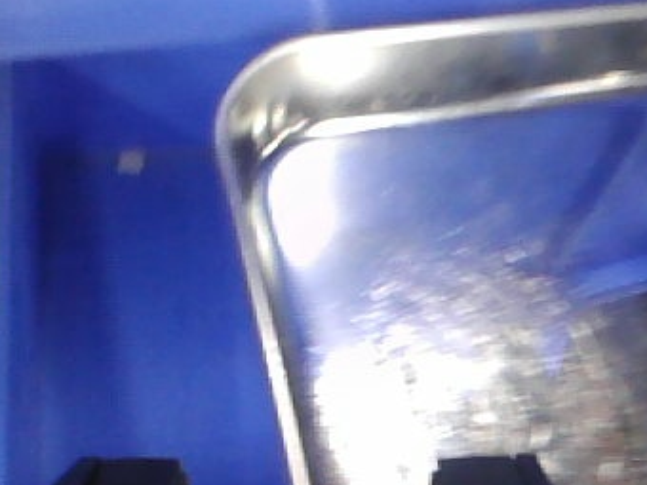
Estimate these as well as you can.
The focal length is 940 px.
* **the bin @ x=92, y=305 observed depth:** 0.738 m.
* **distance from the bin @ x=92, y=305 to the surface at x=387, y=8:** 0.543 m.
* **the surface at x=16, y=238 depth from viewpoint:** 0.426 m.
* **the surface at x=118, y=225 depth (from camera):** 0.775 m.
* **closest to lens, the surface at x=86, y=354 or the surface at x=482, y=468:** The surface at x=482, y=468.
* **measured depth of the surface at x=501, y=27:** 0.246 m.
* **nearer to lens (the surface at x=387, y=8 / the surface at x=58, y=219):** The surface at x=387, y=8.
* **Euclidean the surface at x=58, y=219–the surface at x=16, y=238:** 0.345 m.
